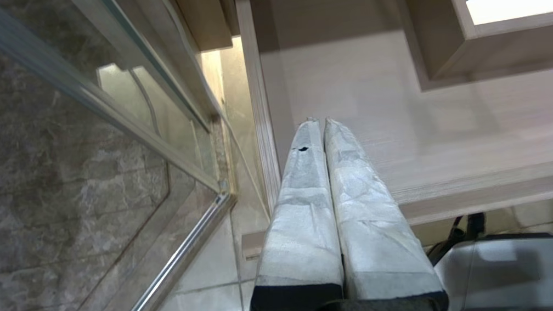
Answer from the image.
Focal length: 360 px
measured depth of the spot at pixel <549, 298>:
17.8 inches
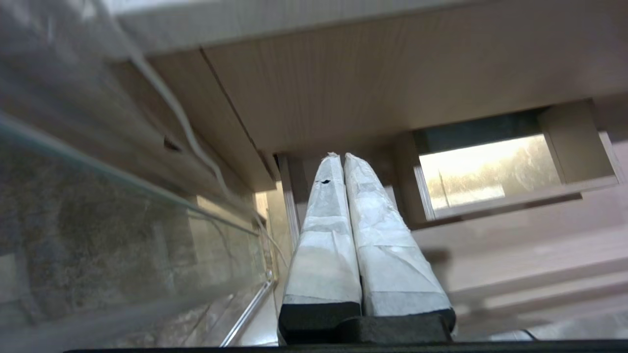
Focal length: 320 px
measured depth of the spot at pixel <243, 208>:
28.0 inches
